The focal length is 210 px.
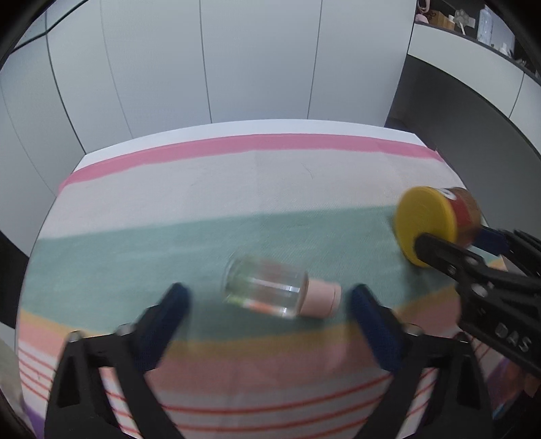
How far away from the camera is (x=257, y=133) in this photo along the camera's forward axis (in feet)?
0.728

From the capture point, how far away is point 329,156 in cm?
20.2

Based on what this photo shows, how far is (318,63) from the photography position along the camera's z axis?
2.294ft

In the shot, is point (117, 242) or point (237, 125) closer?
point (117, 242)

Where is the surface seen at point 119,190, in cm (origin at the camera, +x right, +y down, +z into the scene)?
(-14.9, -3.1, 16.6)

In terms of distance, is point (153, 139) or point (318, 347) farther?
point (153, 139)

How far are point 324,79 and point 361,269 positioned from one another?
36.87 inches

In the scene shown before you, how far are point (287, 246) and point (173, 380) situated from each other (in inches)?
4.44

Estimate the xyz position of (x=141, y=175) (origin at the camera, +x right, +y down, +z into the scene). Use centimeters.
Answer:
(-13.0, -4.6, 17.8)

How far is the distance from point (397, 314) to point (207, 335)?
0.120m

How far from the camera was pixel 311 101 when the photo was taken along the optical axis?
0.857m

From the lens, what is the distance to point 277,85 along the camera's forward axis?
0.788 meters

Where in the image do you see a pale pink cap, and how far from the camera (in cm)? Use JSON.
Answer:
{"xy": [321, 298], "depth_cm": 9.5}

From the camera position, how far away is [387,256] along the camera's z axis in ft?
0.441

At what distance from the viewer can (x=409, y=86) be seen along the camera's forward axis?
115.3 cm

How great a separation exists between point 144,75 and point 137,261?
0.993 m

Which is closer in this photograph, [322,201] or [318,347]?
[318,347]

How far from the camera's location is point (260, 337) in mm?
102
